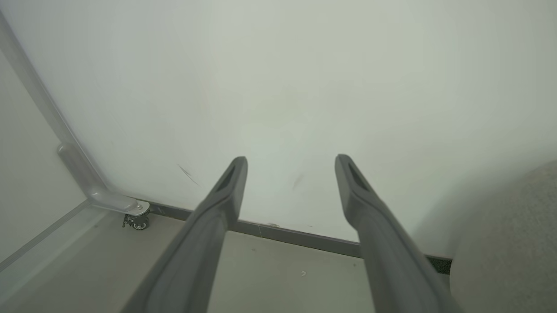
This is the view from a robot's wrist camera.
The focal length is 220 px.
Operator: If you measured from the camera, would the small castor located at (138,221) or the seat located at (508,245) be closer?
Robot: The seat
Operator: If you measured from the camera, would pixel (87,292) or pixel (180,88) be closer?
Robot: Pixel (180,88)
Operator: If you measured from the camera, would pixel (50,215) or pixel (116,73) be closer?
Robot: Pixel (116,73)
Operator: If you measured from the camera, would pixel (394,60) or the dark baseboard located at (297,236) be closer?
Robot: Pixel (394,60)
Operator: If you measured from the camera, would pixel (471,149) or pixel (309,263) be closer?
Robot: Pixel (471,149)
